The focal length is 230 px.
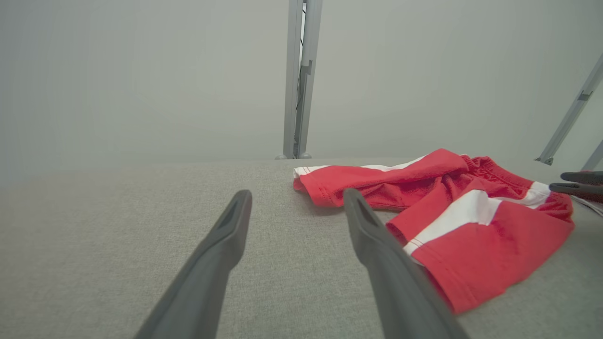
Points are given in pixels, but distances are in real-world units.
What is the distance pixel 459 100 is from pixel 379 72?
0.988ft

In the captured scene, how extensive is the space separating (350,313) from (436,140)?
0.787 meters

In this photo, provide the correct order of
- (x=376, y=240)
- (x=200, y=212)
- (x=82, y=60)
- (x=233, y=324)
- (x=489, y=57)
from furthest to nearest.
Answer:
(x=489, y=57)
(x=82, y=60)
(x=200, y=212)
(x=233, y=324)
(x=376, y=240)

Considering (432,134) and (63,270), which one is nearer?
(63,270)

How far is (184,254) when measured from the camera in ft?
0.673

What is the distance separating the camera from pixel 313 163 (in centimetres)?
39.8

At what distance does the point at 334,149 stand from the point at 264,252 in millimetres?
574

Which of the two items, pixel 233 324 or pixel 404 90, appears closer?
pixel 233 324

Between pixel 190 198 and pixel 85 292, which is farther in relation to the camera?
pixel 190 198

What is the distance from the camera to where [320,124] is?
2.272ft

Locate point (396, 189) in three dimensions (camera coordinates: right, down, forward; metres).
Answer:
(0.111, 0.010, 0.270)

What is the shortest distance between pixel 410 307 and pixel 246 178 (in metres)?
0.299

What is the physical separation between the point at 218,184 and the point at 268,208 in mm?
89

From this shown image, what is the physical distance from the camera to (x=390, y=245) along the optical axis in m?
0.073

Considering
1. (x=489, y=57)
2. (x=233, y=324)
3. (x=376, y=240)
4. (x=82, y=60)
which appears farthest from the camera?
(x=489, y=57)

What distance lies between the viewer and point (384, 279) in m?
0.067

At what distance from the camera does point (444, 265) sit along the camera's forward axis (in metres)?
0.176

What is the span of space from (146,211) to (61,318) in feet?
0.396

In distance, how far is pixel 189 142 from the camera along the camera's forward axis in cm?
65.0

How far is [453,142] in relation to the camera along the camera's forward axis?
0.803 meters

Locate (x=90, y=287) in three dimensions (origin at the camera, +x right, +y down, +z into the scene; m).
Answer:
(-0.167, 0.085, 0.173)

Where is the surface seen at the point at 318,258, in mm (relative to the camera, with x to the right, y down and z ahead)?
(15, 72, 211)

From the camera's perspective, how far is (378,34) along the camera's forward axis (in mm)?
589
